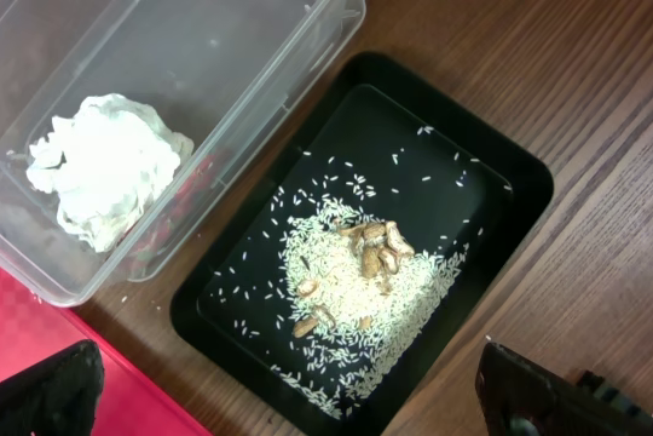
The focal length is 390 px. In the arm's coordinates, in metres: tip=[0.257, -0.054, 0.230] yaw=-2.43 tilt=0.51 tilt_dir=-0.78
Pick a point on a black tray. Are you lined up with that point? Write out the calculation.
Black tray: at (380, 103)
Where the gripper would land: (302, 281)
Gap right in the picture ≈ 0.066 m
Gap up in the picture ≈ 0.152 m
Picture right, in the arm's axes = (cos(yaw), sin(yaw)) = (cos(-2.43), sin(-2.43)) = (-0.757, -0.653)
Picture up, in the arm's axes = (-sin(yaw), cos(yaw)) = (0.653, -0.757)
Move = gap right × picture right + gap up × picture up = 0.066 × (-0.757, -0.653) + 0.152 × (0.653, -0.757) = (0.049, -0.158) m
New position = tip + move = (0.257, -0.054) + (0.049, -0.158) = (0.306, -0.212) m
Distance to move = √(0.049² + (-0.158)²) = 0.165 m
Lined up (within 0.02 m)? 0.165 ≥ 0.02, so no
